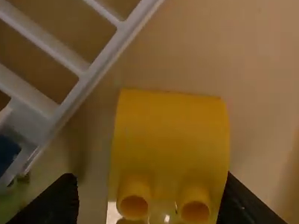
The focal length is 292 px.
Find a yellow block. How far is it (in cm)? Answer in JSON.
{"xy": [173, 132], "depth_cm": 7.6}
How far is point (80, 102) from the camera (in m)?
0.087
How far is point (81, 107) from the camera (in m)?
0.093
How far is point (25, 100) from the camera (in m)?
0.074
